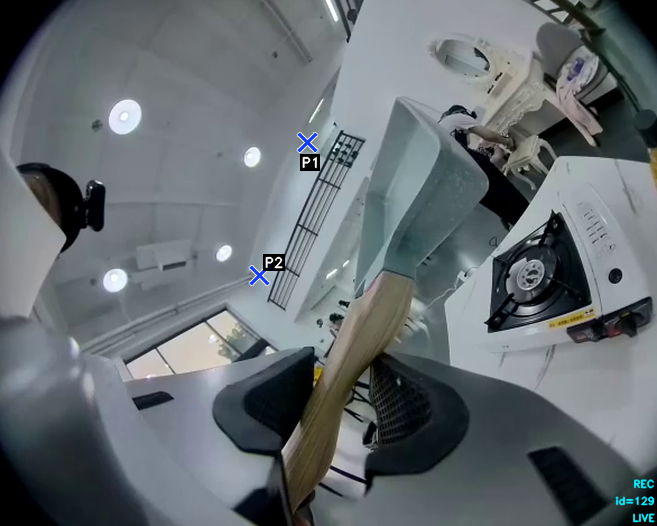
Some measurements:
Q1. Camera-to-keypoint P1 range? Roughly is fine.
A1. The z-distance from the camera to keypoint P1 is 15 ft.

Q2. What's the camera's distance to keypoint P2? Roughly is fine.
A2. The depth of keypoint P2 is 18 ft.

